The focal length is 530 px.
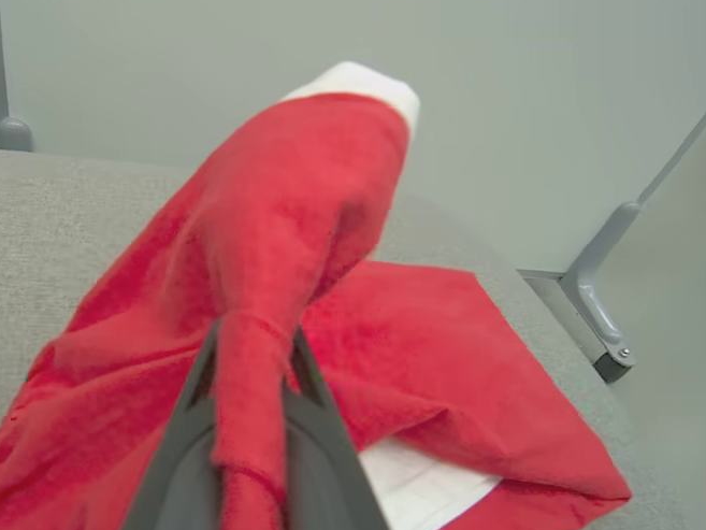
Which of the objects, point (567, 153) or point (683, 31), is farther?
point (567, 153)

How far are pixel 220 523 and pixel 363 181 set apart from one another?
6.9cm

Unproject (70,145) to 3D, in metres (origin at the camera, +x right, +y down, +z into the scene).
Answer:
(-0.359, -0.156, 0.630)

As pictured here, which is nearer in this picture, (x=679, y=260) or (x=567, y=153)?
(x=567, y=153)

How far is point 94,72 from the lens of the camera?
1.912ft

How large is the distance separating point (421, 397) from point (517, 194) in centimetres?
72.3

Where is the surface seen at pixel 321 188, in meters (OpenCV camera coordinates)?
(-0.006, -0.014, 0.103)

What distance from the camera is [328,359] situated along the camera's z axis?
0.247m

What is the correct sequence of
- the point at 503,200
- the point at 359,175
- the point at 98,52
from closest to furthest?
the point at 359,175 < the point at 98,52 < the point at 503,200

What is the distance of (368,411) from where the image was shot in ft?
0.737

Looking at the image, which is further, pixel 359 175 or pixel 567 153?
pixel 567 153

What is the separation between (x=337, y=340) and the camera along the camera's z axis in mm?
261

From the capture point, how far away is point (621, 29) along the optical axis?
2.504 ft

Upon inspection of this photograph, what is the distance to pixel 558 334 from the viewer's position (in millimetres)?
391

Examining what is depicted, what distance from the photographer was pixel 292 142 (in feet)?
0.364

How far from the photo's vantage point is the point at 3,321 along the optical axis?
220 millimetres

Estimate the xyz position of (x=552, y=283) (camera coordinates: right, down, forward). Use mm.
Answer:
(372, 38, 1105)

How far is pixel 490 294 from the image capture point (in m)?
0.399

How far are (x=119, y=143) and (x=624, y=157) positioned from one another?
2.495ft

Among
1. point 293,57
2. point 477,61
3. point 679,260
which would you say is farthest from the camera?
point 679,260

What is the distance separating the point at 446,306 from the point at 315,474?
0.843 ft

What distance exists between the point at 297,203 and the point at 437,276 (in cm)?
25.5

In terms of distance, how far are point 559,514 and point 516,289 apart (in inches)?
7.45
